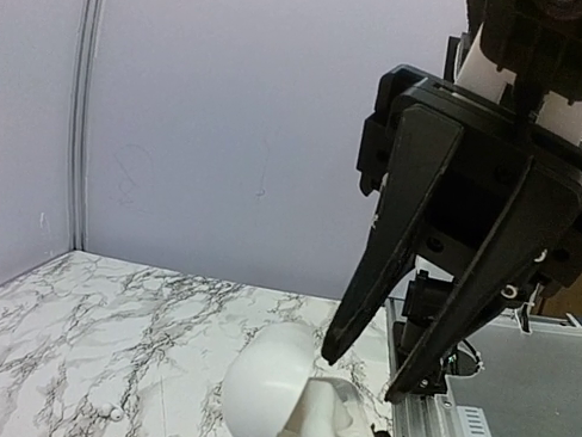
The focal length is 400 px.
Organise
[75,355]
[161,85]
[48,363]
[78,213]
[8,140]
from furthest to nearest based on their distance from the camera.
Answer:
[78,213]
[161,85]
[8,140]
[75,355]
[48,363]

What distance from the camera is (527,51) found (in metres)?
0.085

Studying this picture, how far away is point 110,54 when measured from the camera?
0.799m

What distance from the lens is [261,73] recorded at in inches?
29.30

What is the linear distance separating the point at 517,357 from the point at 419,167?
0.635 metres

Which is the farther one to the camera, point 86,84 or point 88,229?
point 88,229

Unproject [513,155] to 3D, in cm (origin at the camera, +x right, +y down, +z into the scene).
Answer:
(6.9, -2.0, 11.1)

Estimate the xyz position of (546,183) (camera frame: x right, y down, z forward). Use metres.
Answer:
(0.074, -0.011, 0.101)

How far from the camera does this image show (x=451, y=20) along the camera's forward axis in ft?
2.134

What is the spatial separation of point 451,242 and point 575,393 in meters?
0.568

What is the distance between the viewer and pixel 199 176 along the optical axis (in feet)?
2.672

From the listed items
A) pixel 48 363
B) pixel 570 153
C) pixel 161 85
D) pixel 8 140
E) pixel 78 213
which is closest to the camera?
pixel 570 153

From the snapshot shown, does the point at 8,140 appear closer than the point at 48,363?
No

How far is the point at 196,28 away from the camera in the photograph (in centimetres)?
74.9

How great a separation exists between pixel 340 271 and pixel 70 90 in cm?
72.0

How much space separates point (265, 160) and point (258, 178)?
3.8 centimetres

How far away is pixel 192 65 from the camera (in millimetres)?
768

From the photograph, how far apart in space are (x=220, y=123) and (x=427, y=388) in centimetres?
60.6

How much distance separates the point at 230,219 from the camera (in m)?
0.819

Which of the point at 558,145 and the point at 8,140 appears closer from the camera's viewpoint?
the point at 558,145

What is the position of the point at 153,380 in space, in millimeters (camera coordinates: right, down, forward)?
(-176, 200, 460)

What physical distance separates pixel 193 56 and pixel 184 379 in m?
0.608

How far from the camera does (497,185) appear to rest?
0.393 feet
